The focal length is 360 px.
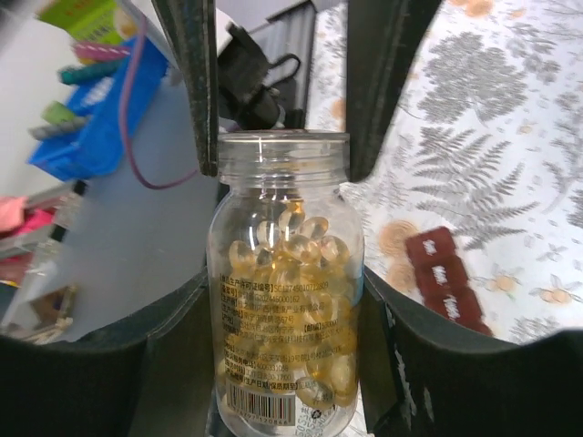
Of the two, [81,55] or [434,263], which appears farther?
[81,55]

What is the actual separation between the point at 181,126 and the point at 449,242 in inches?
21.31

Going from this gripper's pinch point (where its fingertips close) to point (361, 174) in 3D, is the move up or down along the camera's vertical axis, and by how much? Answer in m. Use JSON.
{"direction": "up", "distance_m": 0.034}

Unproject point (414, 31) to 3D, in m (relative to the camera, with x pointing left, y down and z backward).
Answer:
(-0.031, -0.049, -0.090)

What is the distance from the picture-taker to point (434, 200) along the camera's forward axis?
13.64 inches

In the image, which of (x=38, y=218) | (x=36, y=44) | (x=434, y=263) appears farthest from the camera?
(x=36, y=44)

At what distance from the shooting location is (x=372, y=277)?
0.399 ft

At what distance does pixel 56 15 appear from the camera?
2.769 ft

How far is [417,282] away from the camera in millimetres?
294

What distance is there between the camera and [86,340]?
69 millimetres

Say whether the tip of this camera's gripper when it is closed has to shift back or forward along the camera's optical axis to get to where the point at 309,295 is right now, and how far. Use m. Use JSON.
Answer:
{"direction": "back", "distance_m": 0.052}

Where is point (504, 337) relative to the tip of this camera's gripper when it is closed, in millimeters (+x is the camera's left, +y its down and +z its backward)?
(-160, 67, -116)

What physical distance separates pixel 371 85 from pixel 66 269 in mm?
681

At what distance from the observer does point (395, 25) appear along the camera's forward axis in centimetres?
8.9

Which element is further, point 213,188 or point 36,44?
point 36,44

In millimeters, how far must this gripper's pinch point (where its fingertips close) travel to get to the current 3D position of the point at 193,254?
354

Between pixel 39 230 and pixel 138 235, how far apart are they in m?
0.286

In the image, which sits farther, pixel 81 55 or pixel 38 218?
pixel 81 55

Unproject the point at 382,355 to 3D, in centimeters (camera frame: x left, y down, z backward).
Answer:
(-2.4, 3.5, -9.5)

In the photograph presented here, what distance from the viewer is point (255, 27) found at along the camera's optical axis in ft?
2.338

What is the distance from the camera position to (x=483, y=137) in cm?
35.4

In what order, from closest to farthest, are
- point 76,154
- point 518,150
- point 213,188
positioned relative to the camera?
point 518,150 → point 213,188 → point 76,154

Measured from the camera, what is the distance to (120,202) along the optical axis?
64.2 cm

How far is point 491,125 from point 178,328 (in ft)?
1.230

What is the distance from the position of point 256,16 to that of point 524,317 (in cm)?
68.4

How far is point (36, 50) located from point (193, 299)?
2316 mm

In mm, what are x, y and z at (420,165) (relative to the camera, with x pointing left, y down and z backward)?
(-135, -60, -374)
